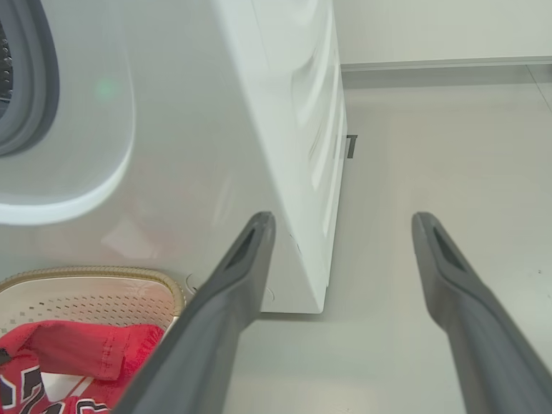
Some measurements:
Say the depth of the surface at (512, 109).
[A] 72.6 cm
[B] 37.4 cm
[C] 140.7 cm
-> [A] 72.6 cm
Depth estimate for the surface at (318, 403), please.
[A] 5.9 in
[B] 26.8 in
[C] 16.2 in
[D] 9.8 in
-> [C] 16.2 in
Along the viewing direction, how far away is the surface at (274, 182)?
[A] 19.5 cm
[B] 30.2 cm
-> [B] 30.2 cm
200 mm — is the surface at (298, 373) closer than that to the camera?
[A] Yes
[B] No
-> [B] No
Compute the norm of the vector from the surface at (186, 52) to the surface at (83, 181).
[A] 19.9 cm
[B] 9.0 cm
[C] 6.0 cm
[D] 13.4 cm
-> [A] 19.9 cm
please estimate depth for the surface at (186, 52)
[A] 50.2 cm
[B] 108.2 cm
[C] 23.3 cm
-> [C] 23.3 cm
